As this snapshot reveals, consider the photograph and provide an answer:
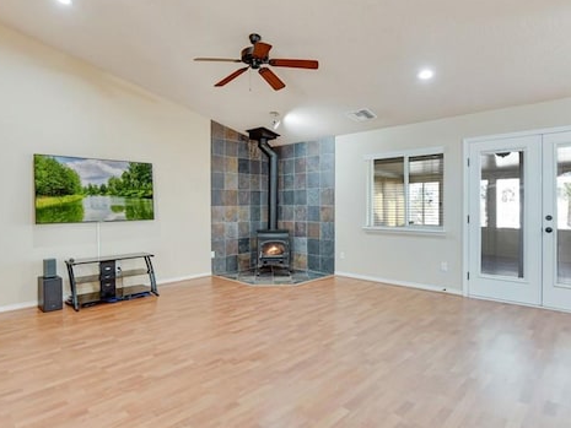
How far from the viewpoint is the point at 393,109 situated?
523cm

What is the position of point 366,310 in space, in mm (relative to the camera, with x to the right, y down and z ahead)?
(952, 1157, 4452)

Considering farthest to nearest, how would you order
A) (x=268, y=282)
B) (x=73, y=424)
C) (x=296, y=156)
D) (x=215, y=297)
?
(x=296, y=156)
(x=268, y=282)
(x=215, y=297)
(x=73, y=424)

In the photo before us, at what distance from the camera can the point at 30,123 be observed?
4278 millimetres

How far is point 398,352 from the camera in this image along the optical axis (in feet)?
10.6

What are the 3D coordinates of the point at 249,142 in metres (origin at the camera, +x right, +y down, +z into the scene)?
(-0.72, -1.40, 7.10)

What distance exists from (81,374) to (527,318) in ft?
14.8

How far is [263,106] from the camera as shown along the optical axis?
5537 mm

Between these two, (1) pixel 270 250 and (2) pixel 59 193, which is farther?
(1) pixel 270 250

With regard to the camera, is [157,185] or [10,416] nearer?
[10,416]

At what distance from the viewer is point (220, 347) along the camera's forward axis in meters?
3.24

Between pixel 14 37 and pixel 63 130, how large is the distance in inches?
46.4

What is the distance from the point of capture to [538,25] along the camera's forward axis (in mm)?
3235

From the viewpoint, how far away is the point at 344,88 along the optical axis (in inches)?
186

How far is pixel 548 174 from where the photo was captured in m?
4.63

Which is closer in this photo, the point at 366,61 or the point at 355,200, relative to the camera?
the point at 366,61

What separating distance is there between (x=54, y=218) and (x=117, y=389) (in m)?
2.91

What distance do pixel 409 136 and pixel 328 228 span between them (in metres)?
2.10

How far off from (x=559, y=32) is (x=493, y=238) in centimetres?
258

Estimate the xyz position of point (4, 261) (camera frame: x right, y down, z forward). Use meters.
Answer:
(-3.36, 0.57, 4.12)

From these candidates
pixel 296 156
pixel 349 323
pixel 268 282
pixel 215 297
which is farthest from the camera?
pixel 296 156

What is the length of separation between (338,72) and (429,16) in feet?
4.21

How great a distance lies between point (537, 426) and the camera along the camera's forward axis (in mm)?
2227
